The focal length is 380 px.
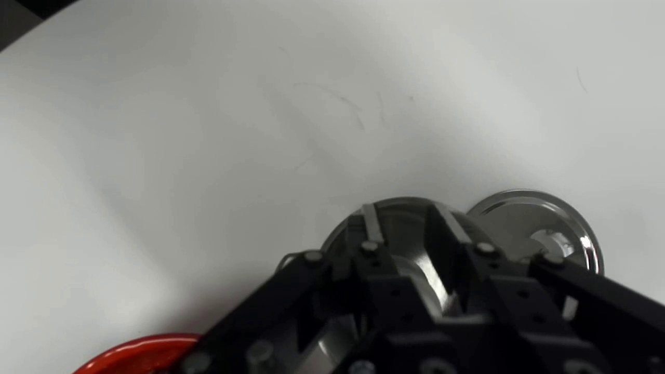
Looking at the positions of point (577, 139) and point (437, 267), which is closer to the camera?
point (437, 267)

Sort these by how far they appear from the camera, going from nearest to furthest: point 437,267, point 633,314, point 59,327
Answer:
point 633,314
point 437,267
point 59,327

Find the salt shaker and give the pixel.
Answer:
(414, 274)

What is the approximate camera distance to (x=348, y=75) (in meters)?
0.258

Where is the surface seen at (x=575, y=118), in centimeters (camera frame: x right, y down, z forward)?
(16.3, -4.6, 25.6)

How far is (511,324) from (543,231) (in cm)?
18.4

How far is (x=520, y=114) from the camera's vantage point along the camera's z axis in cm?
25.6

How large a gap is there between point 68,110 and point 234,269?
0.156m

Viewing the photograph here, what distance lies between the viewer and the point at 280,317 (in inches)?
3.72

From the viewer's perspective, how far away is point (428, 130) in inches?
10.05

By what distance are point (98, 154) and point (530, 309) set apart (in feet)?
0.879

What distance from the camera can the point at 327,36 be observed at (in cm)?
26.0

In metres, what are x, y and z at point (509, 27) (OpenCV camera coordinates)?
(0.120, -0.109, 0.259)

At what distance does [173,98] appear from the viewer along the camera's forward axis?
10.17 inches

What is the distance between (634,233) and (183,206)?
0.979ft

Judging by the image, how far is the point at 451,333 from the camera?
0.092 m

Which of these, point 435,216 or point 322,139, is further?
point 322,139

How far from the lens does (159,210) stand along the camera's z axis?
0.253 m
